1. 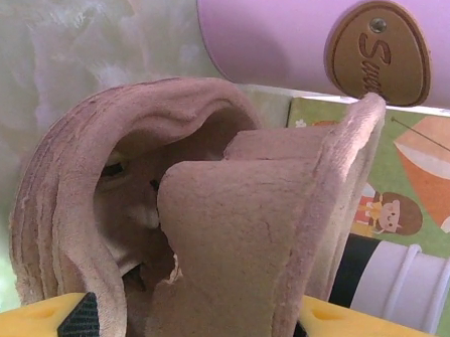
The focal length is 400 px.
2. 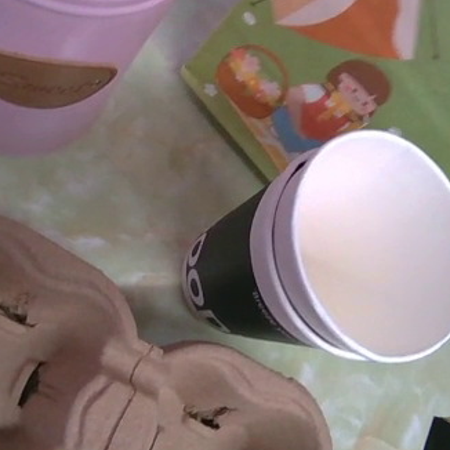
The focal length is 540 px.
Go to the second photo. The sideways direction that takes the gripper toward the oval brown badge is left.
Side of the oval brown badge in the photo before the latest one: right.
